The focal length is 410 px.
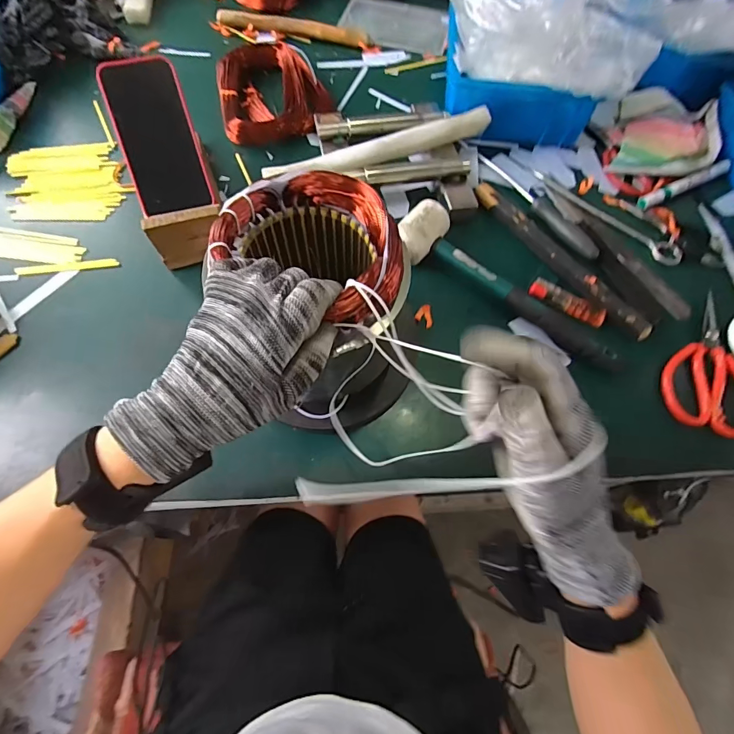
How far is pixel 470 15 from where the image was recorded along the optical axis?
1.552 ft

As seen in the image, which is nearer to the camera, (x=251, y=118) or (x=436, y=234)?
(x=436, y=234)

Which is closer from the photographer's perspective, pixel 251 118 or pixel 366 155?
pixel 366 155

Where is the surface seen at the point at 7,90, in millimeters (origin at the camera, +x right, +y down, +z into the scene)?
(-501, -385, 564)

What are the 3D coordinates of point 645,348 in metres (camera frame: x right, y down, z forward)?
(0.302, -0.020, 0.439)

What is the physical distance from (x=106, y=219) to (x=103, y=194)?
0.035 meters

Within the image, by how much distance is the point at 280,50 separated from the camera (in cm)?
58.2

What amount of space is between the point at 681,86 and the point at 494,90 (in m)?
0.268

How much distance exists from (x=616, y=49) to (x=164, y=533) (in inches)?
46.83

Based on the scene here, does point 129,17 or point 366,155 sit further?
point 129,17

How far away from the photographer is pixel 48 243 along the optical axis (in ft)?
1.568

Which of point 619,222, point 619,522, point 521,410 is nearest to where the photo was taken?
point 521,410

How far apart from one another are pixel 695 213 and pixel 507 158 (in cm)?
25.2

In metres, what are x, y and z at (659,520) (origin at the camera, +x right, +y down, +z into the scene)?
(0.575, 0.302, 0.797)

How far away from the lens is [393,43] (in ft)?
2.211

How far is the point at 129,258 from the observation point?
0.478m

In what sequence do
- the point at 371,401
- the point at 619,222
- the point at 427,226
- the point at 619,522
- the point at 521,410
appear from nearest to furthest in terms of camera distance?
the point at 521,410
the point at 371,401
the point at 427,226
the point at 619,222
the point at 619,522

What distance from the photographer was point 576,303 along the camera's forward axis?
0.461m

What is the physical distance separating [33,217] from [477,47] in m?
0.580

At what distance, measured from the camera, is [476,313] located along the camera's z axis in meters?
0.459

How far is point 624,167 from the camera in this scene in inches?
21.16

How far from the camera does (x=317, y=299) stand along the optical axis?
24.5 cm

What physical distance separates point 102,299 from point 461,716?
59.7 centimetres
